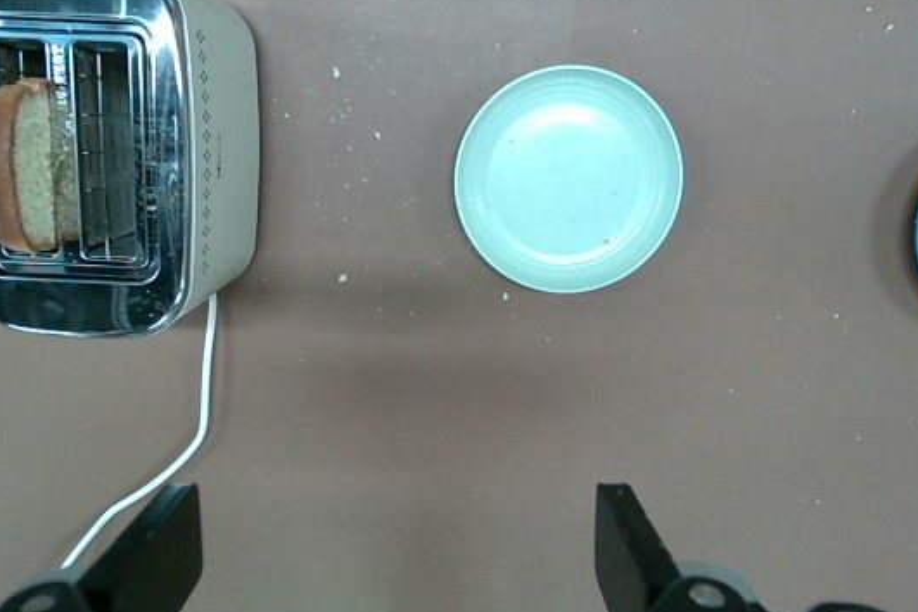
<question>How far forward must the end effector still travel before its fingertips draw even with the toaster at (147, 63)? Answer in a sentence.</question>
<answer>Projected onto the approach axis, the distance from the fingertips to the toaster at (147, 63) comes to 264 mm.</answer>
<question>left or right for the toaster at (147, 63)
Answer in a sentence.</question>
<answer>The side of the gripper that the toaster at (147, 63) is on is the left.</answer>
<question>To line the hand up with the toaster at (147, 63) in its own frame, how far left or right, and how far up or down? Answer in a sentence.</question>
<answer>The gripper should go 174 mm to the left and 152 mm up.</answer>
